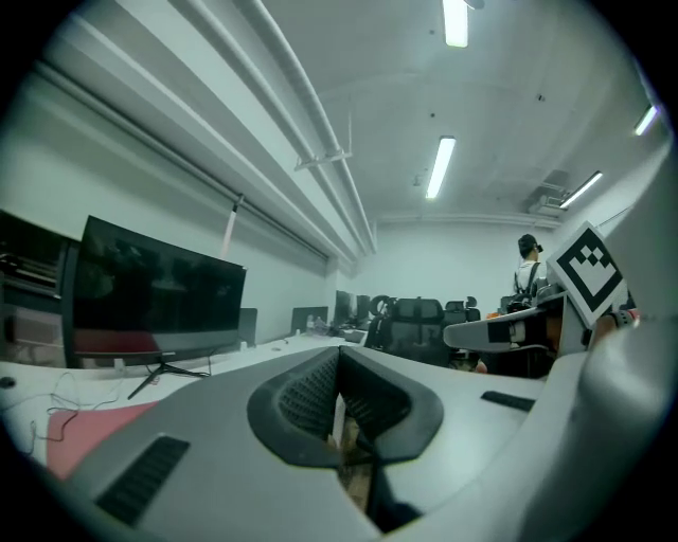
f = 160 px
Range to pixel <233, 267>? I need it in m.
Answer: 0.687 meters.
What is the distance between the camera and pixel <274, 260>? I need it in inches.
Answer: 61.9 inches.
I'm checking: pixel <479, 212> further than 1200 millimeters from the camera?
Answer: Yes.
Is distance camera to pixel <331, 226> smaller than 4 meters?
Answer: Yes.
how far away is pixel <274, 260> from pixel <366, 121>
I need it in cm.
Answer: 203.7 centimeters.
